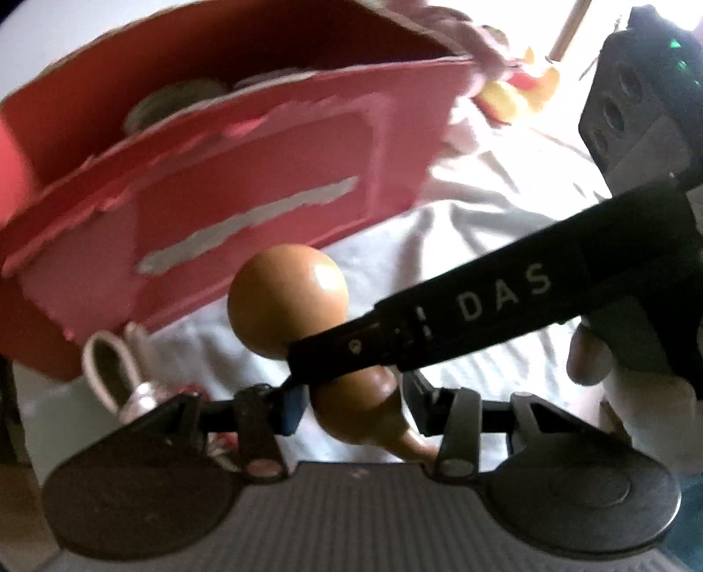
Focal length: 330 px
<question>The metal padlock seen at (118,378) or the point at (560,78), farther from camera?</question>
<answer>point at (560,78)</answer>
<question>Please tell me the depth of the open red cardboard box seen at (246,185) as seen from the camera. Use metres. Digits only.</question>
<answer>0.125</answer>
<question>Can you measure the point at (280,83) to the open red cardboard box seen at (246,185)? Use metres. Digits only.</question>
<answer>0.046</answer>
<question>Under 0.52 metres from the camera, the white sheet seen at (483,206)? Yes or no?</question>
<answer>yes</answer>
<question>Say the depth of the point at (317,115). Use metres. Digits only.</question>
<answer>0.115</answer>
